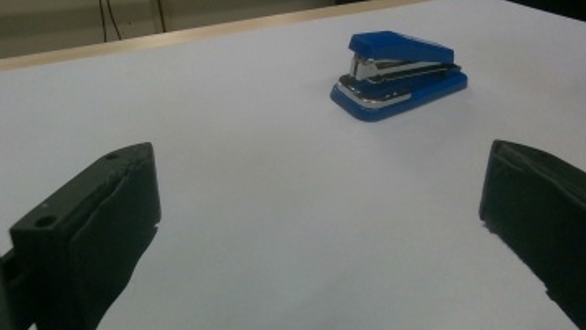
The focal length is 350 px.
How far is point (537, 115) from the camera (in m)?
0.303
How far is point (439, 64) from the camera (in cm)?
32.7
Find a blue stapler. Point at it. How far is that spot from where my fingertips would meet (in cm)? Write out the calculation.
Where the fingertips would meet: at (316, 154), depth ≈ 11.2 cm
Blue stapler: at (405, 72), depth ≈ 30.7 cm
Forward = object depth − fingertip depth = 30.7 − 11.2 = 19.5 cm
Right of the fingertips ≈ 9.6 cm
Down from the fingertips ≈ -5.9 cm
Distance = √(forward² + right² + down²) = √(19.5² + 9.6² + (-5.9)²) = 22.5 cm
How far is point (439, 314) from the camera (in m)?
0.162
